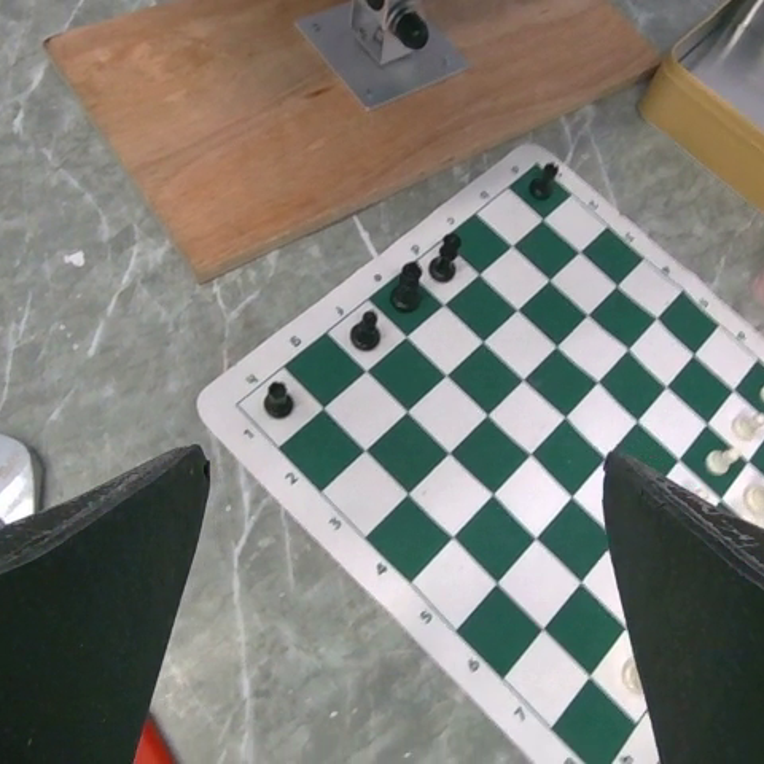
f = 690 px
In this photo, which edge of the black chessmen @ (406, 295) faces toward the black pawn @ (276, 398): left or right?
Left

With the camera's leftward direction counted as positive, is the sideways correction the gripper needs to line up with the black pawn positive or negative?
Positive

